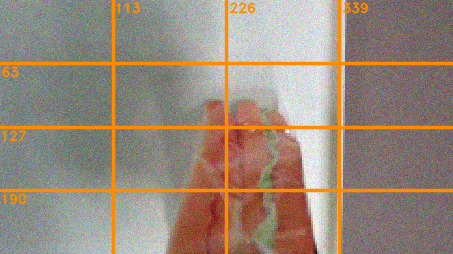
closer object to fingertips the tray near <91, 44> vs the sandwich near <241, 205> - The sandwich
